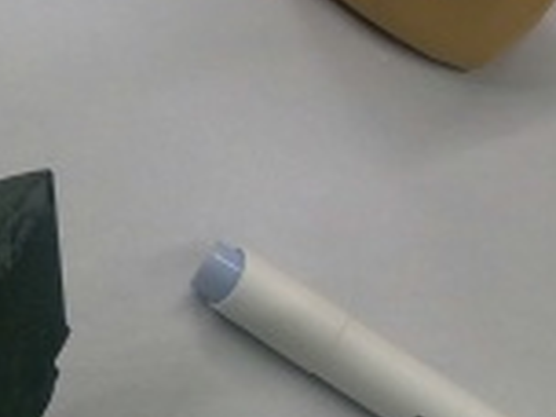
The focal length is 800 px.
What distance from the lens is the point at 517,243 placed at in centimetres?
18.4

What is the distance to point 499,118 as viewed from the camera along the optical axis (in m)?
0.208

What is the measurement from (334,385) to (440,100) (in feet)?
0.295

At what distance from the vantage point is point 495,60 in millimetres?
222

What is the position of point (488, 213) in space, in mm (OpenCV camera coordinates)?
(49, 1, 187)

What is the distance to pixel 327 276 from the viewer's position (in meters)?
0.162

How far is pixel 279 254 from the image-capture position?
0.162 metres

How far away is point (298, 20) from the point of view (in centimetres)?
20.5

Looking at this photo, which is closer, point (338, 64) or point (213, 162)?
point (213, 162)

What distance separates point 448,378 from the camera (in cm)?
15.8

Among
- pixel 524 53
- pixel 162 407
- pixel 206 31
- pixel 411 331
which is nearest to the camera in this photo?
pixel 162 407

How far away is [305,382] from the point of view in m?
0.147

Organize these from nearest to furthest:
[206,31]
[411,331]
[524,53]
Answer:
[411,331], [206,31], [524,53]

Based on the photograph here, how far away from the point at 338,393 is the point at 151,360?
0.035m

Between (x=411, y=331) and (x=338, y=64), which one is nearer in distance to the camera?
(x=411, y=331)

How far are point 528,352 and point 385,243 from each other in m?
0.037

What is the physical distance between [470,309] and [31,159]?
0.314 ft

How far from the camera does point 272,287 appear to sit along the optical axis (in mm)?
144

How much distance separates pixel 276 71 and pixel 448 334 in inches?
2.94

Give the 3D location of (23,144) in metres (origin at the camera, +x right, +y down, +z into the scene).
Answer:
(-0.051, -0.013, 0.158)

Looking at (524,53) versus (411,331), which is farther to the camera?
(524,53)

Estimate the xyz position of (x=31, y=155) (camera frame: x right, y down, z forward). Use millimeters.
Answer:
(-49, -11, 157)

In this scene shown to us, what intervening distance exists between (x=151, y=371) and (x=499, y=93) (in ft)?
0.410
